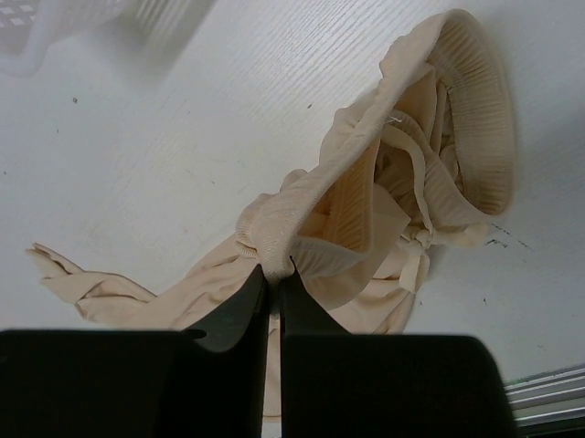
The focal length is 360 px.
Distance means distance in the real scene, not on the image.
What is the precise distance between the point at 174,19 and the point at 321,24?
130 mm

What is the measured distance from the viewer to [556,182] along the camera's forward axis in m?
0.237

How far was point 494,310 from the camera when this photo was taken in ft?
0.963

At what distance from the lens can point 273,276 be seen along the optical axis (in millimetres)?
121

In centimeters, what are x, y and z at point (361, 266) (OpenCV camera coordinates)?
(4.0, 2.5, 20.8)

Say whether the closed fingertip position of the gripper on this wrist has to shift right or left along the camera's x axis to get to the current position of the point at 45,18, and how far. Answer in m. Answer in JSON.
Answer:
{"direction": "left", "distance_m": 0.148}

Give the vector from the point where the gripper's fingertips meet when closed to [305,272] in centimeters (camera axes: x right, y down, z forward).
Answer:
(1.2, 0.4, 0.5)

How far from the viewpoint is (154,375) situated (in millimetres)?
31

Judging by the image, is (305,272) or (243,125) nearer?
(305,272)

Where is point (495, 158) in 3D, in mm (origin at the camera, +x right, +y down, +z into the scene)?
(136, -44, 238)

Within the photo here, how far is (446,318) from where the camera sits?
315 mm

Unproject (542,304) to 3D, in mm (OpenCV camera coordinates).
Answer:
(195, 62, 276)

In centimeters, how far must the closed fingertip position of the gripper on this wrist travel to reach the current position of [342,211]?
6.0

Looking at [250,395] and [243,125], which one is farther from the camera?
[243,125]

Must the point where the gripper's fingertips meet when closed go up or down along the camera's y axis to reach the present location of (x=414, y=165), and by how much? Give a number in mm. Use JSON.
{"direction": "up", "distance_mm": 57}

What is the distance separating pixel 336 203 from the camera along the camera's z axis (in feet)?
0.639

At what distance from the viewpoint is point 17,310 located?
2.203 feet

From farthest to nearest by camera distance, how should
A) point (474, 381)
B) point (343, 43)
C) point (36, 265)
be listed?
point (36, 265) > point (343, 43) > point (474, 381)

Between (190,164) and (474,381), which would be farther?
(190,164)

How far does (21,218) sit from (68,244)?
3.64 inches

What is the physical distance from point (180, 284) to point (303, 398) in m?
0.429

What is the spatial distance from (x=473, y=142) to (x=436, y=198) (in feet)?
0.144

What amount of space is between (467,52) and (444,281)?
17.7 centimetres

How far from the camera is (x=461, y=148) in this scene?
0.805 ft

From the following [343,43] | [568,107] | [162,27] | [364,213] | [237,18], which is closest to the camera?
[364,213]

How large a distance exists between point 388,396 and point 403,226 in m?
0.248

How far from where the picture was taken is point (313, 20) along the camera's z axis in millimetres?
254
